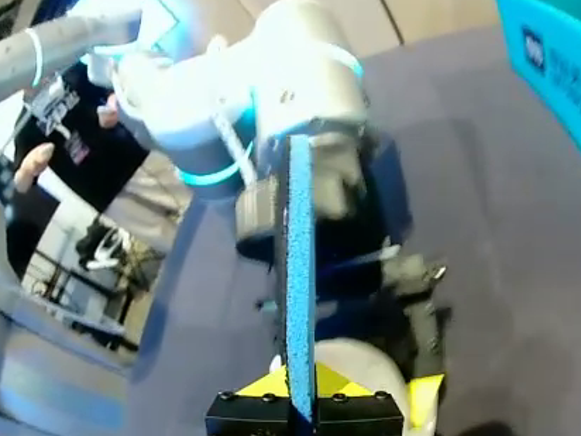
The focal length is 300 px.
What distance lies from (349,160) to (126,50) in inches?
19.38

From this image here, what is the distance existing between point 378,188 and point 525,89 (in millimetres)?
274

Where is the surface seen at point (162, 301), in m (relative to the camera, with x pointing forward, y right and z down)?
(0.440, -0.210, 0.130)

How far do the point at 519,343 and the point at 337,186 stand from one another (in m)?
0.177

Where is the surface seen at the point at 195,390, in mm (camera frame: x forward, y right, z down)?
(292, -115, 197)

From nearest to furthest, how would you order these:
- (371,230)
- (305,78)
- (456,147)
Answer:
(371,230) → (305,78) → (456,147)

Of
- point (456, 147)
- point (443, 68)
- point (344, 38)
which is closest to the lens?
point (344, 38)

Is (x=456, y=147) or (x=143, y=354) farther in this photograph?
(x=143, y=354)

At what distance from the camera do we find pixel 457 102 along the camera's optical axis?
34.7 cm

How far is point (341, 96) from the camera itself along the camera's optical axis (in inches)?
7.75

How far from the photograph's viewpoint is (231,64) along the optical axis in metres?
0.250

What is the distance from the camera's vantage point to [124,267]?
90.67 inches

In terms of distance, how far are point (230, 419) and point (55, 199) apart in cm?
266.2

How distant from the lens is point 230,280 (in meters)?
0.376

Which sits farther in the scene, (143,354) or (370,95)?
(370,95)

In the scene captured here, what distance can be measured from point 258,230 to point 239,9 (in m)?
1.836

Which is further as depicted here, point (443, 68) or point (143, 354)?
point (443, 68)

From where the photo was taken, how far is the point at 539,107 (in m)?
0.261

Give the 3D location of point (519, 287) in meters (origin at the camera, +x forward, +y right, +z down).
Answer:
(0.179, 0.181, 0.049)

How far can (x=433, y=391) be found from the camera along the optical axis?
0.133 meters

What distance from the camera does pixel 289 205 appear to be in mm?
98

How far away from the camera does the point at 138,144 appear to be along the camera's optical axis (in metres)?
1.167

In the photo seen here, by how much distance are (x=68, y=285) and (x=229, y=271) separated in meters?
2.522
